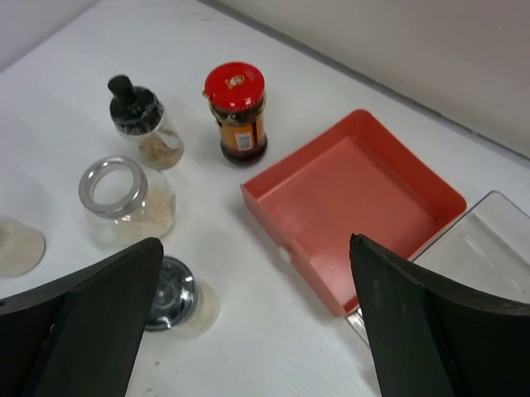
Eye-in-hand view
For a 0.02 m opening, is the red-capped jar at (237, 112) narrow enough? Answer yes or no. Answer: No
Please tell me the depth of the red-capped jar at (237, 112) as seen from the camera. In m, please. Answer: 0.347
